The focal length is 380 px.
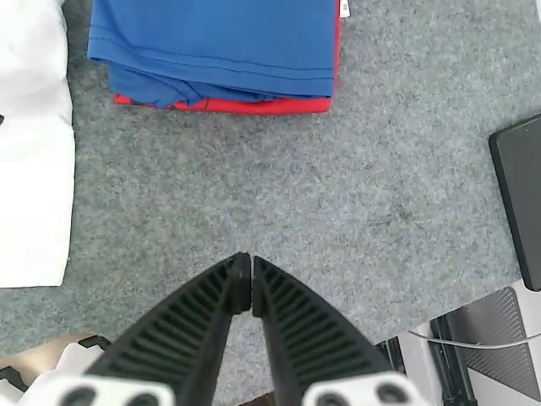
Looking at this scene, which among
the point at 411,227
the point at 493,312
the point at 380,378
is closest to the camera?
the point at 380,378

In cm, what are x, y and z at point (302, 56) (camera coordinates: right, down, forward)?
(1.6, -9.7, 25.2)

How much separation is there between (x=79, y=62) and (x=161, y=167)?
0.084 m

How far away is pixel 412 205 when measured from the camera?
33.6 cm

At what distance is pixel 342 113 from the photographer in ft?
1.020

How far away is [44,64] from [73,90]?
0.022m

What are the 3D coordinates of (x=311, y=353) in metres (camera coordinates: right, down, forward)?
(0.008, 0.034, 0.087)

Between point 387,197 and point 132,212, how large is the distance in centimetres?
20.5

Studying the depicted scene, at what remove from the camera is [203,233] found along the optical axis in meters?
0.278

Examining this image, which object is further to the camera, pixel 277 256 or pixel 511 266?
pixel 511 266

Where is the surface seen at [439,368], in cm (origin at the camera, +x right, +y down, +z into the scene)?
(45.6, 46.8, 108.6)

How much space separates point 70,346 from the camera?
250mm

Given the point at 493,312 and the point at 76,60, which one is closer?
the point at 76,60

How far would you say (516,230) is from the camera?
36.2 centimetres

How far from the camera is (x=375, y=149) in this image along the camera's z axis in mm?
322

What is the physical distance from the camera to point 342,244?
31.6 centimetres

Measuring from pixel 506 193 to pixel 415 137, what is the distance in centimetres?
10.9

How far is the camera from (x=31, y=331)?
24.4cm

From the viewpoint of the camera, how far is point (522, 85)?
1.210 feet

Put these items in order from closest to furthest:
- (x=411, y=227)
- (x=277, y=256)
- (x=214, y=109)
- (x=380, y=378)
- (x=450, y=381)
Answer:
(x=380, y=378) → (x=214, y=109) → (x=277, y=256) → (x=411, y=227) → (x=450, y=381)

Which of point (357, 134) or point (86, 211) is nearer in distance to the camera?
point (86, 211)

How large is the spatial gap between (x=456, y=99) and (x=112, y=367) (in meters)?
0.353

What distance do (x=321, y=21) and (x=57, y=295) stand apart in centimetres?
25.0
